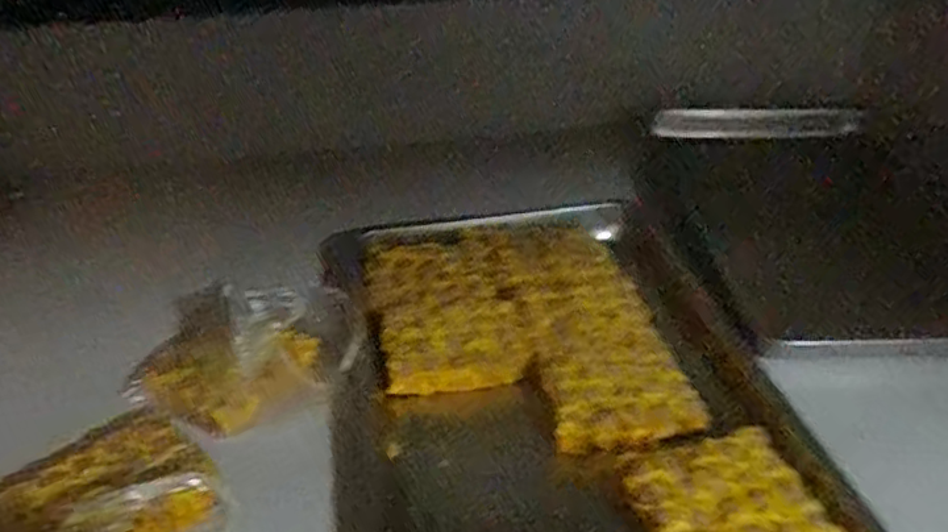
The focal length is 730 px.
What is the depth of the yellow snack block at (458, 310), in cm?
84.0
